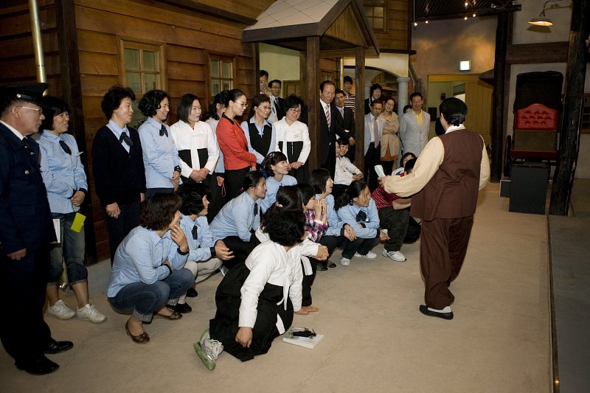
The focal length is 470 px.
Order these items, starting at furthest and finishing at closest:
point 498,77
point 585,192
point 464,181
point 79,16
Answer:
point 498,77 → point 585,192 → point 79,16 → point 464,181

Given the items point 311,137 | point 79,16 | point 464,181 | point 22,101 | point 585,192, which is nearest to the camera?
point 22,101

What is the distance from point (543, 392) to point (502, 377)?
222mm

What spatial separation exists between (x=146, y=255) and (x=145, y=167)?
148 cm

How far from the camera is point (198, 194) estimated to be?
3801mm

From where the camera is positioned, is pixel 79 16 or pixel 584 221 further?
pixel 584 221

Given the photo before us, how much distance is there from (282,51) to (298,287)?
910 centimetres

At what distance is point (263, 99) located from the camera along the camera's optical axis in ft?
17.6

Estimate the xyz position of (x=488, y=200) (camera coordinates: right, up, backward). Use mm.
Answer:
(3324, -76, -8094)

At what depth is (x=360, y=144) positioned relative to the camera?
760 cm

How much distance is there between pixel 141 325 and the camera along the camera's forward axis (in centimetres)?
335

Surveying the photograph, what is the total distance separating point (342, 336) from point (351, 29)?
516 cm

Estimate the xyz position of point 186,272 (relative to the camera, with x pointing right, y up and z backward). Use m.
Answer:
(-0.83, -0.58, -3.60)

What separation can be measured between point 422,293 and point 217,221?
1.98 metres

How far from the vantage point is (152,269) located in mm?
3189

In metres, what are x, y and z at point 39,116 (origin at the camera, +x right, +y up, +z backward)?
(-1.54, 0.48, -2.85)

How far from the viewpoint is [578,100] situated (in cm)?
704

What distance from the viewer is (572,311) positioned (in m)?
3.71

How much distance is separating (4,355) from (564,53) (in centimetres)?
1095

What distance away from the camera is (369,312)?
3.78 metres

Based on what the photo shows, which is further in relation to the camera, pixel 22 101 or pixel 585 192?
pixel 585 192

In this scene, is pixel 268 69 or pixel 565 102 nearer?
pixel 565 102

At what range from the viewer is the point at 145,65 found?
17.5 feet
